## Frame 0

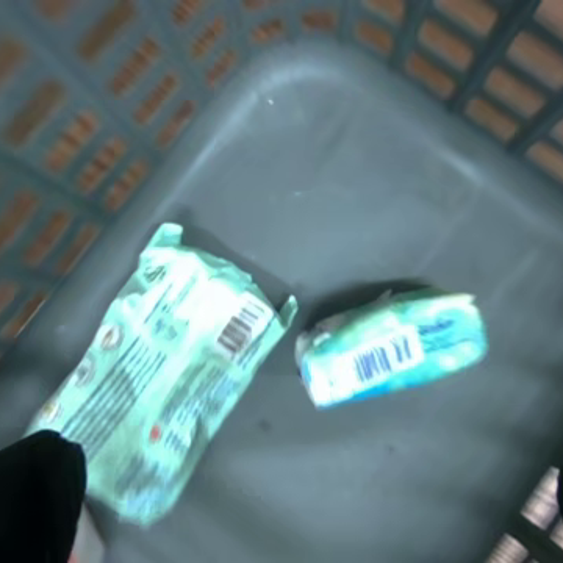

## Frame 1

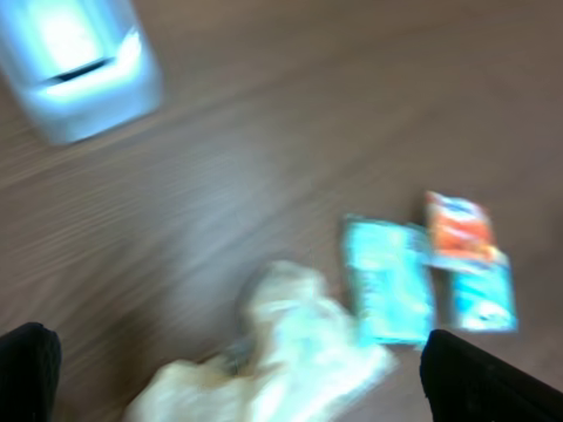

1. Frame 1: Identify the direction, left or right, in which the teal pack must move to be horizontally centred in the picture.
Left.
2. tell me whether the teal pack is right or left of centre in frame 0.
Right.
